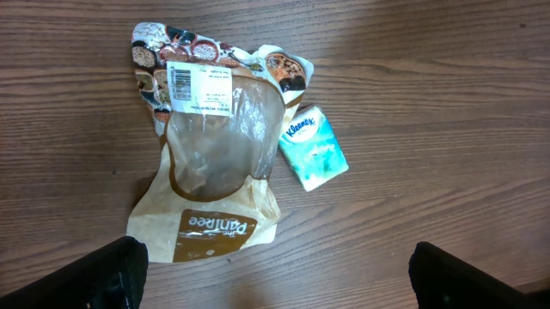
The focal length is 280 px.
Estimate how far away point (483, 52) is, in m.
0.33
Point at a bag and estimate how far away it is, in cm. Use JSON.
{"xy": [222, 93], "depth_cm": 22.1}
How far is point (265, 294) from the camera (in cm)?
34.4
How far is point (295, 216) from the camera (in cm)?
32.5
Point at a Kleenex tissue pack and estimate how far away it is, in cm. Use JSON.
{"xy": [308, 142], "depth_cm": 27.3}
